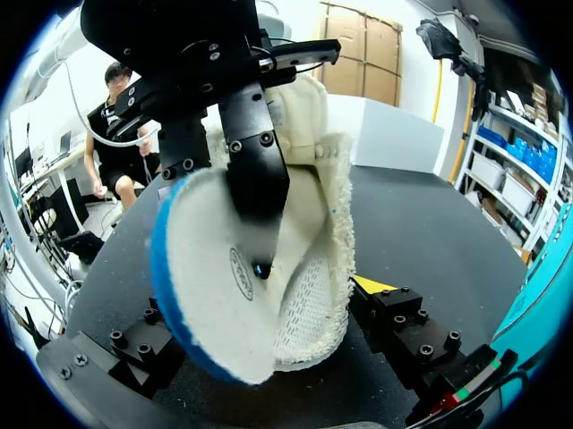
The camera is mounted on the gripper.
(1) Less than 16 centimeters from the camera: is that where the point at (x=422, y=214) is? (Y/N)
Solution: N
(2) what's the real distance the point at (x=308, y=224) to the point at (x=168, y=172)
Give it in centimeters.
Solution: 8.3 centimeters
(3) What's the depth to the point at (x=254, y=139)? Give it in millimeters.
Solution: 70 millimeters
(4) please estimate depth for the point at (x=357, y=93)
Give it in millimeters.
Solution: 1193 millimeters
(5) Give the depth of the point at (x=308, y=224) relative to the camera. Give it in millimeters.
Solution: 115 millimeters
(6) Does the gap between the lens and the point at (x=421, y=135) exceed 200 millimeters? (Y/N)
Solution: Y
